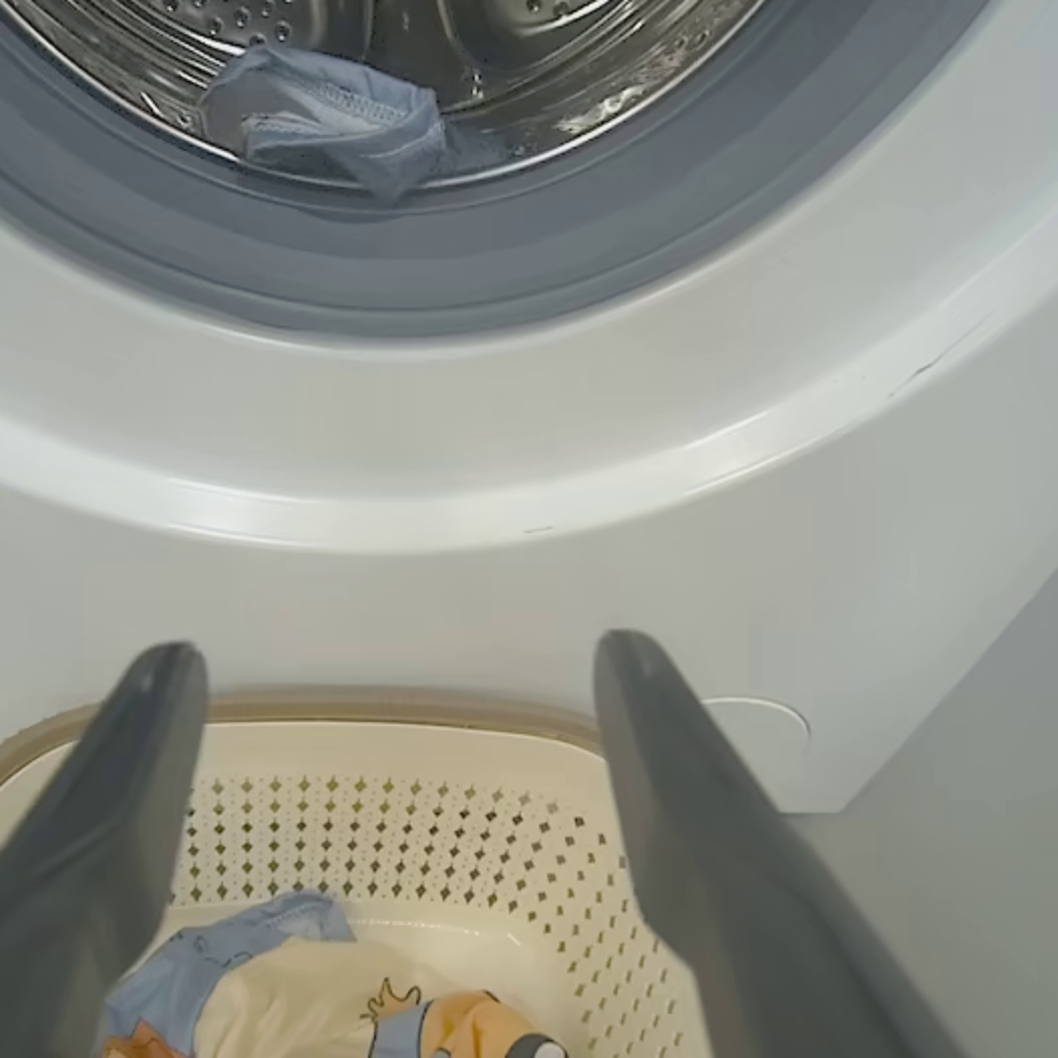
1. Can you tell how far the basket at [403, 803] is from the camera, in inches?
Approximately 17.1in.
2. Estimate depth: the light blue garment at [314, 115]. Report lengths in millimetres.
Estimated at 328mm.
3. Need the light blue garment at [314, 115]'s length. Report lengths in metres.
Roughly 0.103m at its longest.
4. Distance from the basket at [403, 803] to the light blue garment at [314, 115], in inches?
~11.2in
